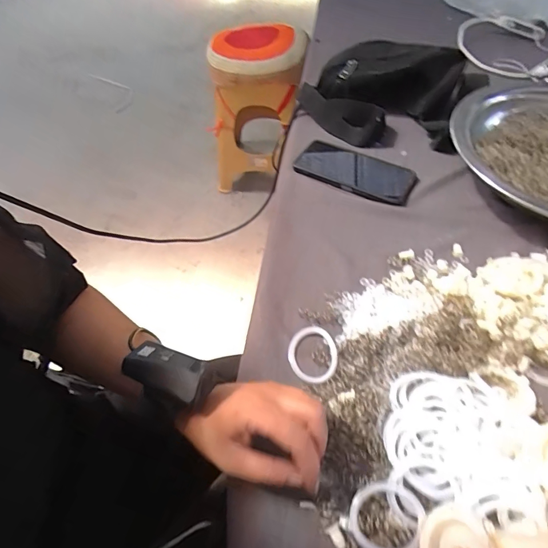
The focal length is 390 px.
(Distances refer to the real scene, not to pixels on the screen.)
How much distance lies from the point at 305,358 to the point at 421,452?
13.1cm

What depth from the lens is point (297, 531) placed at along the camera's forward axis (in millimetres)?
294

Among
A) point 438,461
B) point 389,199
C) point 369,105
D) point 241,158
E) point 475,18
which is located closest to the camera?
point 438,461

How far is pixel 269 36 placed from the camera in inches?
50.55

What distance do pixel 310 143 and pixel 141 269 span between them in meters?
0.92

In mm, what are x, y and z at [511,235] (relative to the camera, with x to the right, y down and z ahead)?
(299, -49, 487)

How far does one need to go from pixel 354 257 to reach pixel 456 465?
0.24 meters

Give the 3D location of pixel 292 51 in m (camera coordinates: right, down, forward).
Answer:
(0.057, -0.698, 1.213)

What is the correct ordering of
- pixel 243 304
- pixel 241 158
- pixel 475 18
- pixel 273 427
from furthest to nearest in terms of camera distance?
pixel 241 158 → pixel 243 304 → pixel 475 18 → pixel 273 427

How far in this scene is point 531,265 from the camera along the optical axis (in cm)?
42.6

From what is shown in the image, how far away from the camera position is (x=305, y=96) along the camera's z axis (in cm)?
63.7

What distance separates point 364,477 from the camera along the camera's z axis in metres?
0.30

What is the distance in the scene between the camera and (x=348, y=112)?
62.7 cm

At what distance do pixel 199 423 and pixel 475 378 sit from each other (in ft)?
0.80

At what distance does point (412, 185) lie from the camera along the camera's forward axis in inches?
21.27

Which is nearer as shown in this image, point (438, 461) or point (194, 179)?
point (438, 461)

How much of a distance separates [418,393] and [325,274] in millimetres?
171

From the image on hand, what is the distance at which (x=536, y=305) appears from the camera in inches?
16.18

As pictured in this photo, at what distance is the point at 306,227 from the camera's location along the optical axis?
20.42 inches

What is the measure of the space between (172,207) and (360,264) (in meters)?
1.26

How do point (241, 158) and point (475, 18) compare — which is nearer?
point (475, 18)

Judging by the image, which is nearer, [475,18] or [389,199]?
[389,199]

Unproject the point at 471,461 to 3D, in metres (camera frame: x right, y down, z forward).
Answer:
(0.150, 0.143, 0.295)
